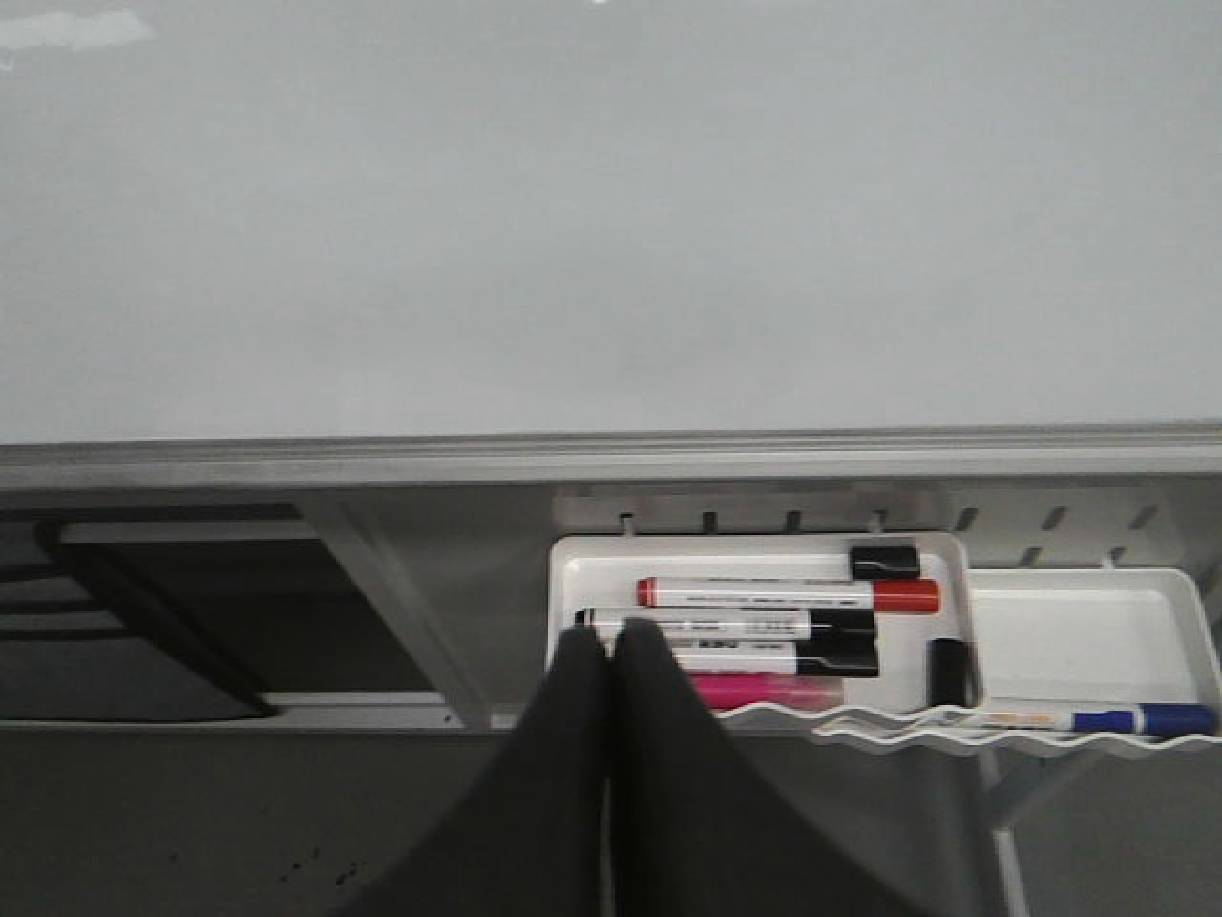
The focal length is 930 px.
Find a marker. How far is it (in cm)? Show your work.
Location: (913, 597)
Edges: (638, 593), (938, 596)
Size in pixels = √((938 − 638)² + (596 − 593)²) = 300 px
Physical size ≈ 14.0 cm
Distance from the camera = focal length × physical size ÷ size in pixels = 930 × 14.0 ÷ 300 = 43.4 cm
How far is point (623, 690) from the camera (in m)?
0.095
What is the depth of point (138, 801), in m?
1.081
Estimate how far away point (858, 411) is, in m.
0.317
